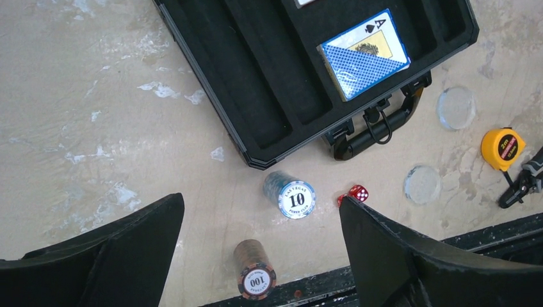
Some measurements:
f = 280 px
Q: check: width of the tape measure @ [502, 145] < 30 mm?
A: no
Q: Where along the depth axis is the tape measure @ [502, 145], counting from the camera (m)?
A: 0.410 m
